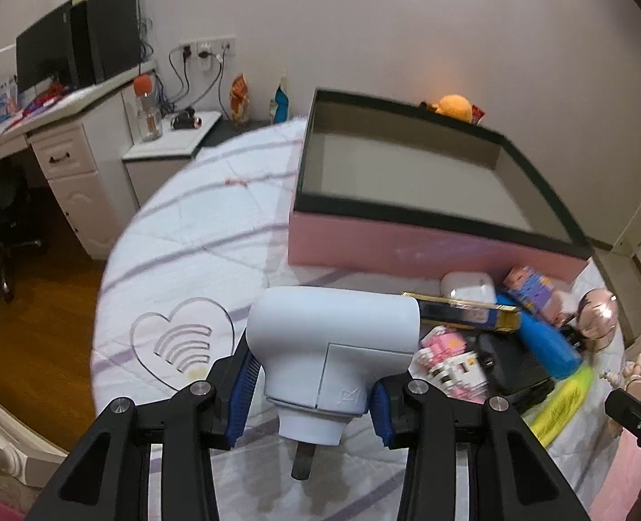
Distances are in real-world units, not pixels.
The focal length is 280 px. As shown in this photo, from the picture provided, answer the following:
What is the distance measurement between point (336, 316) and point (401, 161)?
0.897 ft

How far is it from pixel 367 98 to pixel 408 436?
349 millimetres

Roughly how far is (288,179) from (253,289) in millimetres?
128

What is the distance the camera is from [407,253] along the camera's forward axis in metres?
0.18

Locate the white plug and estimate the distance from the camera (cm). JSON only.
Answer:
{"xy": [330, 350], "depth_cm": 7.8}

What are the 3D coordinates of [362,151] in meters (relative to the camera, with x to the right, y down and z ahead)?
(0.050, -0.127, 0.306)

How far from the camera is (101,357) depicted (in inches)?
4.91

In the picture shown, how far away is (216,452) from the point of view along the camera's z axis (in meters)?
0.11

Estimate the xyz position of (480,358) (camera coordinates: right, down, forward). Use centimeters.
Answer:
(9.3, 5.5, 13.4)

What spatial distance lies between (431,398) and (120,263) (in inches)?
8.36

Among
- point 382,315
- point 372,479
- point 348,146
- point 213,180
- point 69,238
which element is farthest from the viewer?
point 69,238

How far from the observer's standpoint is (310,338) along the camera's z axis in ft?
0.26

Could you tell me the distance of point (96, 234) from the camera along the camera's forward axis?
859 millimetres

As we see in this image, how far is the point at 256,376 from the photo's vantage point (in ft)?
0.35

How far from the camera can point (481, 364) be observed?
13.1cm

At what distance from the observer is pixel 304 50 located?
86.2 cm

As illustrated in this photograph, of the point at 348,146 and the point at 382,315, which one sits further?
the point at 348,146

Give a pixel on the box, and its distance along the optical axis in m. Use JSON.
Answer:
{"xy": [426, 245], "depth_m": 0.171}

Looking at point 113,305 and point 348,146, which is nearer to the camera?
point 113,305
